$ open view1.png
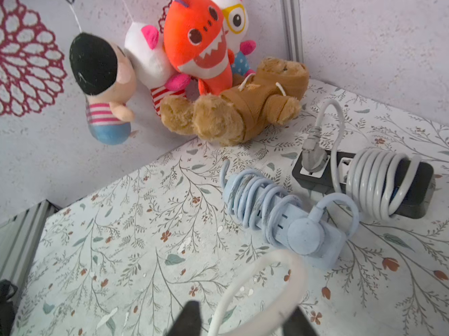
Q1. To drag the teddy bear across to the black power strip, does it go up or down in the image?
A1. down

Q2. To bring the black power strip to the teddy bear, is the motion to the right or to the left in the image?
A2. left

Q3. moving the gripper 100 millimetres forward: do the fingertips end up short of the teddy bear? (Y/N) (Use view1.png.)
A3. Y

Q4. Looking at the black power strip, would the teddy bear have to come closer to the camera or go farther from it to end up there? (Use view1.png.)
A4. closer

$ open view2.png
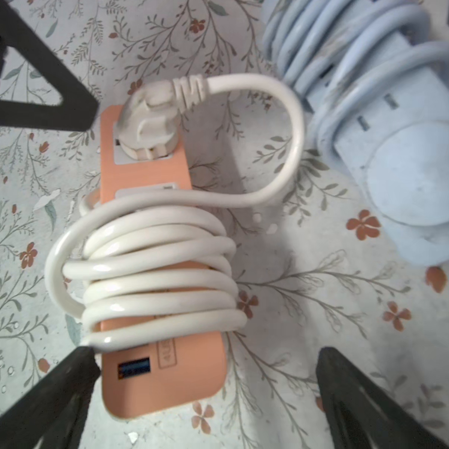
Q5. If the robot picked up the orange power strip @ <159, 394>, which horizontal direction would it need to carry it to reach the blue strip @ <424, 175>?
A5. right

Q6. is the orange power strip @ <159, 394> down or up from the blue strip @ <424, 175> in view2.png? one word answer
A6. down

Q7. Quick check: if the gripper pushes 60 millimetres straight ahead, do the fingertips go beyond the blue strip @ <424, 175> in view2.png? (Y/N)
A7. Y

